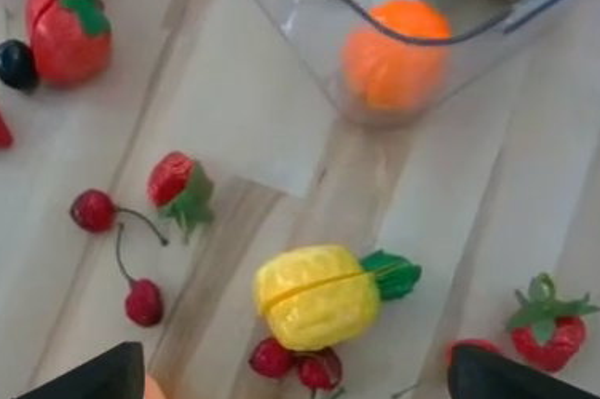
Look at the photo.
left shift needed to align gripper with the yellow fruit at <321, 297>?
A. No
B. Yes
A
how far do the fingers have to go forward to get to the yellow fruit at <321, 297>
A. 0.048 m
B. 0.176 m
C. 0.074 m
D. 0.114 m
D
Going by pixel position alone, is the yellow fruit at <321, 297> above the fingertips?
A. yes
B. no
A
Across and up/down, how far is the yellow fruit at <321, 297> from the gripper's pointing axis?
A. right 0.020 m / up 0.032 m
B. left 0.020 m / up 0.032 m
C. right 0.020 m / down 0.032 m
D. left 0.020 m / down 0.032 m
C
